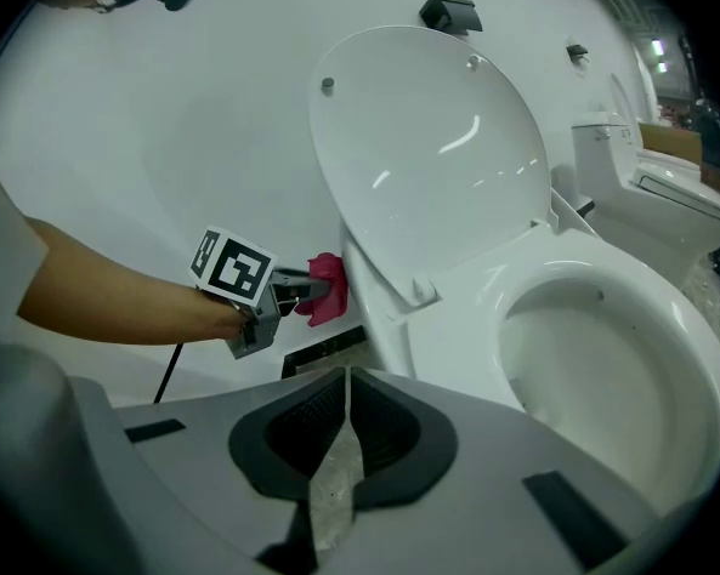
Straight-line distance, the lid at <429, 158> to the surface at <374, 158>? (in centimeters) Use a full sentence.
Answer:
The actual distance between the lid at <429, 158> and the surface at <374, 158> is close to 7.4 centimetres.
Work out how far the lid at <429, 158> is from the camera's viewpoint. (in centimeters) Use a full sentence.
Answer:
The lid at <429, 158> lies at roughly 20.5 centimetres from the camera.
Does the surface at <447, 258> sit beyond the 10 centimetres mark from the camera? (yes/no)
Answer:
Yes.
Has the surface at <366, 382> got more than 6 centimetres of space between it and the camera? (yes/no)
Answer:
Yes.
